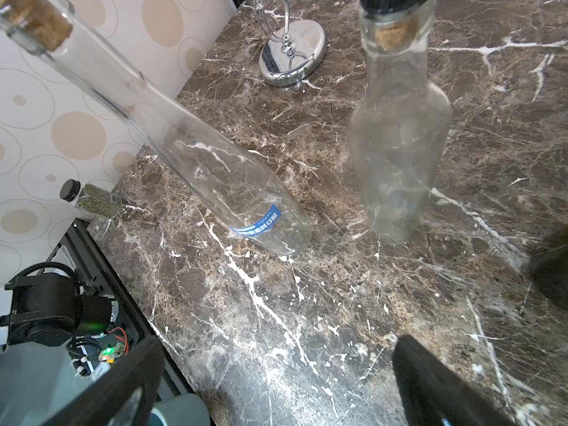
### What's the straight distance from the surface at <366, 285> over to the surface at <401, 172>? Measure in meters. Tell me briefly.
I get 0.183 m.

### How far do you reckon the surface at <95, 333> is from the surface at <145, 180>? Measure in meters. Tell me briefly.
Estimated: 0.304 m.

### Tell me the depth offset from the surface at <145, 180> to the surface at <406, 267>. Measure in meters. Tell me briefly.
Something like -0.264 m.

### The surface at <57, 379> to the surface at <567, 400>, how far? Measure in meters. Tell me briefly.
I get 0.729 m.

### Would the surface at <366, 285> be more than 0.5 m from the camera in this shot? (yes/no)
No.

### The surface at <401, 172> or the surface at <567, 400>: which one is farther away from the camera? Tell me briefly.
the surface at <567, 400>

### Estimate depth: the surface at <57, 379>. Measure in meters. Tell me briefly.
0.452 m, roughly.

